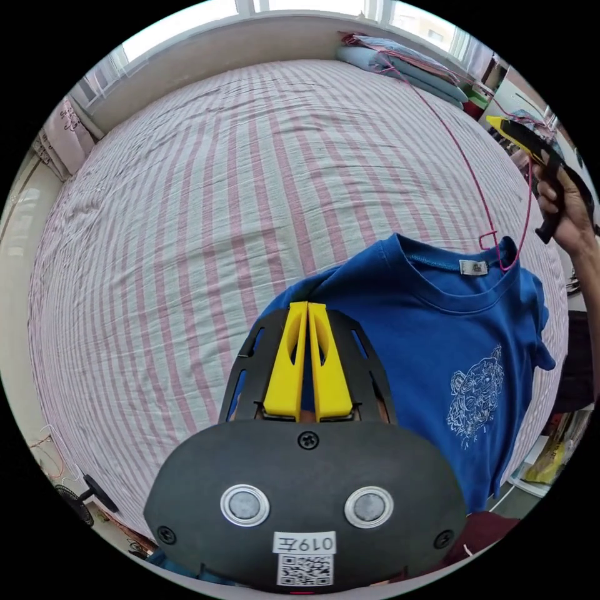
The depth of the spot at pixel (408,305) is 18 centimeters.
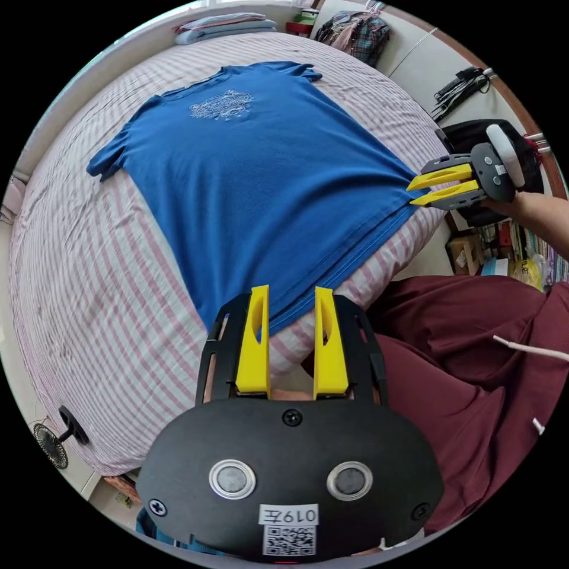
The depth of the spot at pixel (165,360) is 24 centimeters.
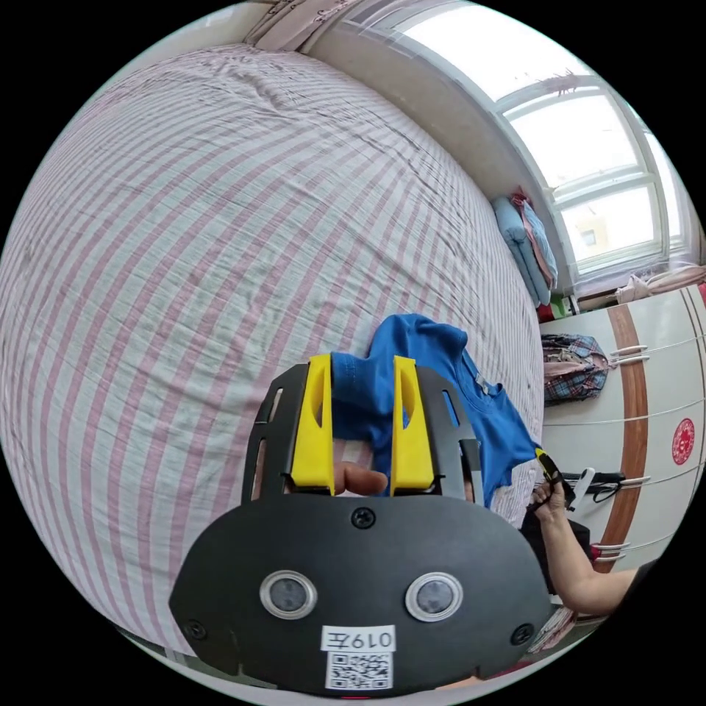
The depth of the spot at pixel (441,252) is 42 centimeters.
